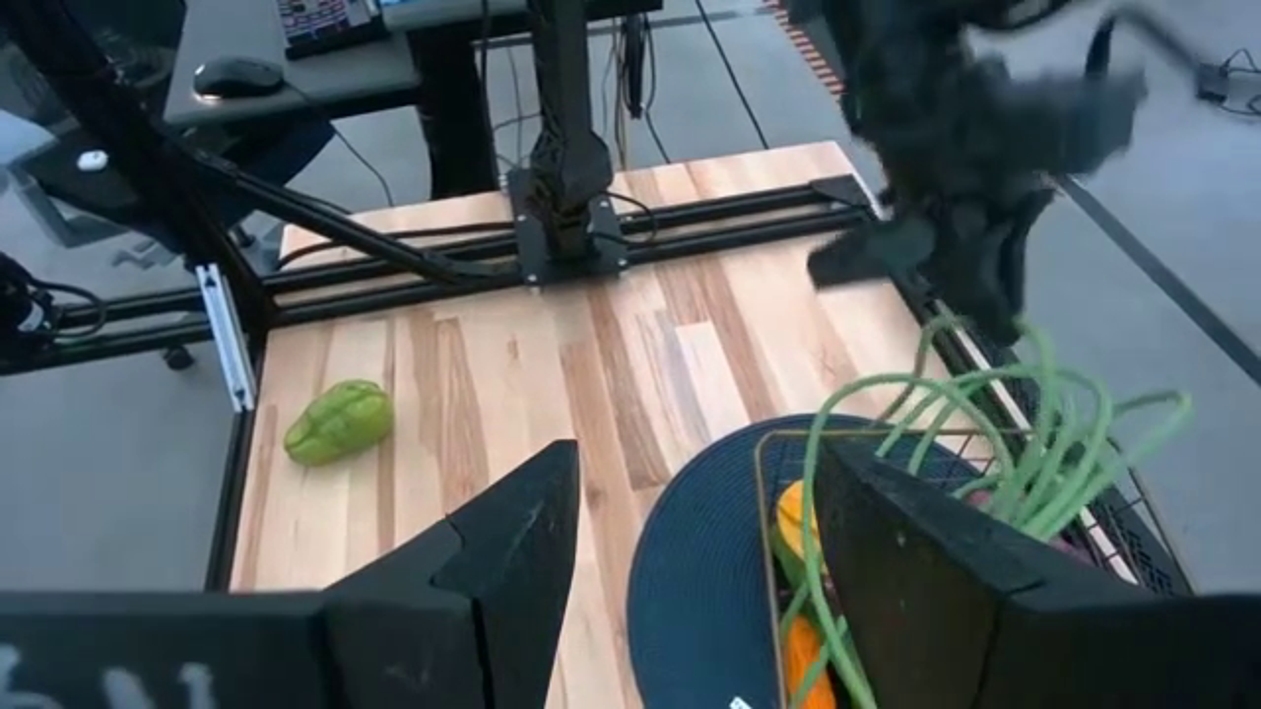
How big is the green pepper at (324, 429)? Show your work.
True size ≈ 10.2 cm
Edges: (287, 448), (387, 398)
Size in the image = sqrt((387 - 287)^2 + (448 - 398)^2) = 112 px
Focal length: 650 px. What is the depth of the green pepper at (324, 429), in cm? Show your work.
Distance = focal length * true size / size in the image = 650 * 10.2 / 112 = 59.2 cm
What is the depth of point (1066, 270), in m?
1.927
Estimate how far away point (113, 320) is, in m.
0.762
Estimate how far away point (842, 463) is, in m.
0.094
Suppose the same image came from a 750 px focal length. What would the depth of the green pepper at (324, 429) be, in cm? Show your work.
Distance = focal length * true size / size in the image = 750 * 10.2 / 112 = 68.3 cm
